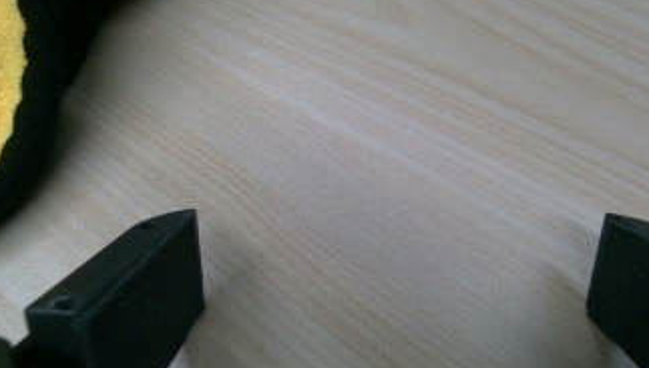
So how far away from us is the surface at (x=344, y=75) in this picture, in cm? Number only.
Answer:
13.2
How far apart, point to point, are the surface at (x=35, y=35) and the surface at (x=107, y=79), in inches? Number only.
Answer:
0.9
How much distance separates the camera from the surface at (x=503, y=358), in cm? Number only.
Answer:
9.0
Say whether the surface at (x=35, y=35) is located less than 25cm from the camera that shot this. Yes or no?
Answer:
Yes.
